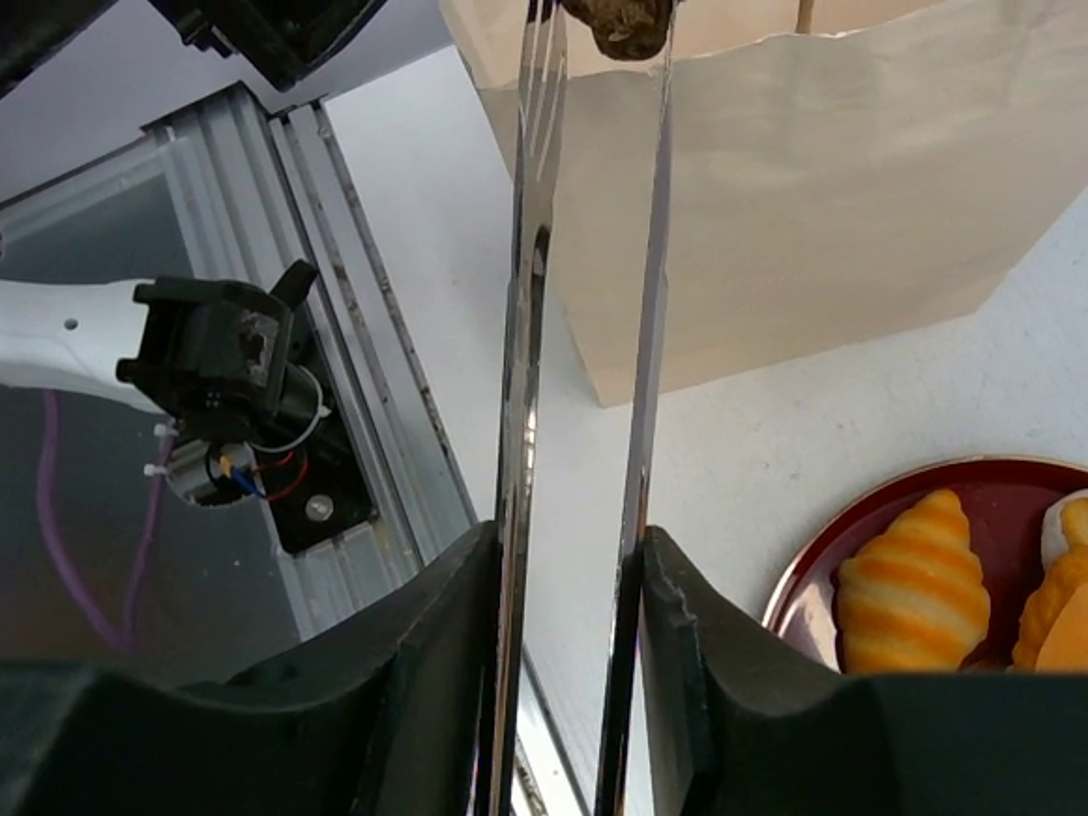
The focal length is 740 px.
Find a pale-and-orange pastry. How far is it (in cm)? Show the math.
Location: (912, 603)
Edge pixels: (839, 585), (982, 578)
Span in the image = √((982 − 839)² + (585 − 578)²) = 143 px
Physical span ≈ 7.7 cm
Distance from the camera = focal length × physical span ÷ span in the image = 740 × 7.7 ÷ 143 = 39.8 cm
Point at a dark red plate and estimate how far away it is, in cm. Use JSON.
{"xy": [1008, 495], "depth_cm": 44.8}
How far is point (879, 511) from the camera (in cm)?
45.6
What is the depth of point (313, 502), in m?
0.508
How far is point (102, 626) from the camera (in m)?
0.513
